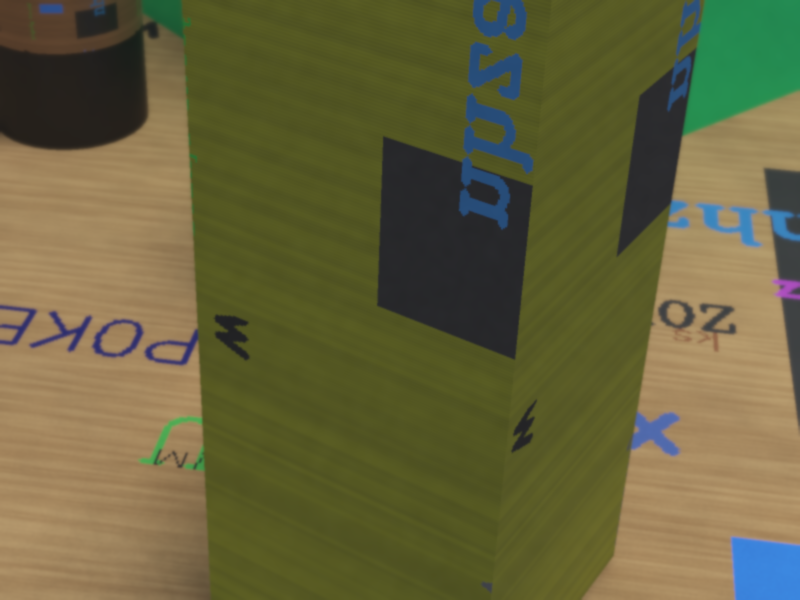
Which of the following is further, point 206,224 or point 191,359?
point 191,359

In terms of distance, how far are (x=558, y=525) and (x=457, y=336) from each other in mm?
74

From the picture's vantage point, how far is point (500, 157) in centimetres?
25.2

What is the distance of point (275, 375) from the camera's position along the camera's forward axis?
0.31 meters

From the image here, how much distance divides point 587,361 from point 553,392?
1.6 centimetres

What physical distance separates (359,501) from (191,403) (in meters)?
0.13

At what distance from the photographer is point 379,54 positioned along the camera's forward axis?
25.6 cm

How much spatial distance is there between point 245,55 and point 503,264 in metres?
0.06

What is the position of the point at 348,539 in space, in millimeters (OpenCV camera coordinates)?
(-11, 53, 323)

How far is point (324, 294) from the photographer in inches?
11.46

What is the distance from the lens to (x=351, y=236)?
28.0 centimetres

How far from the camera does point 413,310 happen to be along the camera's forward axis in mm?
280

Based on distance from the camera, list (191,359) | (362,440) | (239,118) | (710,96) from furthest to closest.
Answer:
(710,96), (191,359), (362,440), (239,118)

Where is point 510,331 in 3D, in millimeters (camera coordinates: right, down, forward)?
(20, 6, 269)

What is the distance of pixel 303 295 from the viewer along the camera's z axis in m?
0.29

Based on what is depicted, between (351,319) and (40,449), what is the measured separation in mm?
156

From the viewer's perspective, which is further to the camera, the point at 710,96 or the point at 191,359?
the point at 710,96

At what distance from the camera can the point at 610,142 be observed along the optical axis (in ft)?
0.91

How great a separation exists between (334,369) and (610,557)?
0.388 feet

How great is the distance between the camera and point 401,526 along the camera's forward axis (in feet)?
1.02

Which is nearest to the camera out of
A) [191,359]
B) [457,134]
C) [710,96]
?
[457,134]

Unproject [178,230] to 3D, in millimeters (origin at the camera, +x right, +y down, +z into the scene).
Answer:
(-78, -24, 512)
